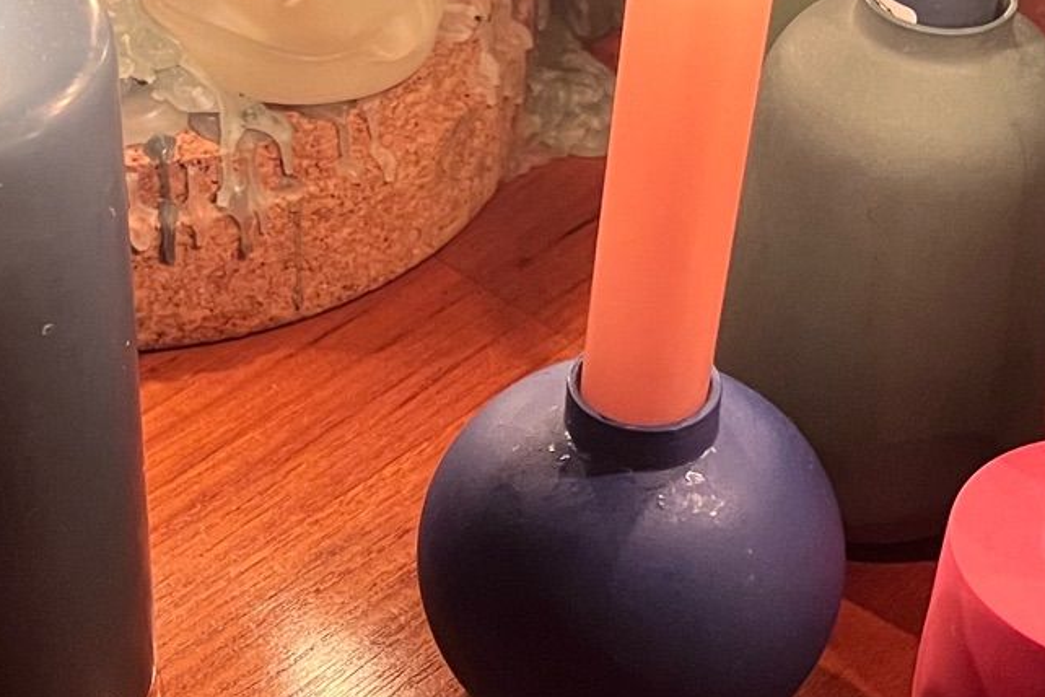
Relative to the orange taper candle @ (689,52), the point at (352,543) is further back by 11.8 cm.
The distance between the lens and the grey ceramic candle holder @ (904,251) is 52.1 cm.
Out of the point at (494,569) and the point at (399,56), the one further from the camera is the point at (399,56).
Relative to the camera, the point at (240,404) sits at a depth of 58.6 cm.
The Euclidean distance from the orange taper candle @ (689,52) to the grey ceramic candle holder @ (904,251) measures 9.4 cm.
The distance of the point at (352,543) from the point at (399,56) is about 9.6 cm.
